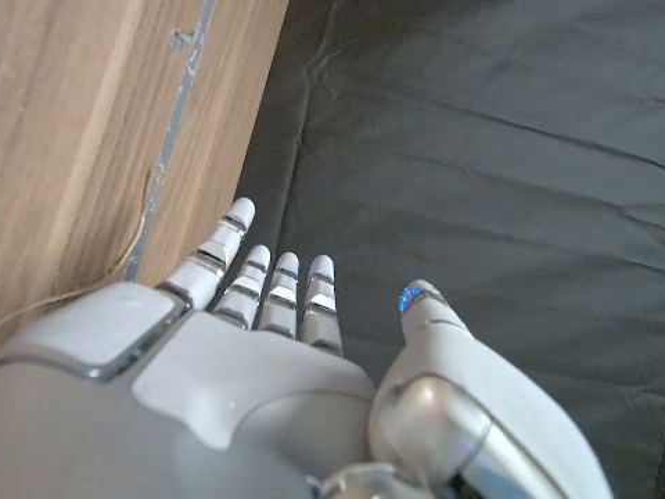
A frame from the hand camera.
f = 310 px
The z-distance from the camera to the spot at pixel (615,460) is 0.593 m.
From the lens, the spot at pixel (516,277) is about 0.565 m away.
When the spot at pixel (252,119) and the spot at pixel (550,71) are compared by camera distance, the farther is the spot at pixel (550,71).
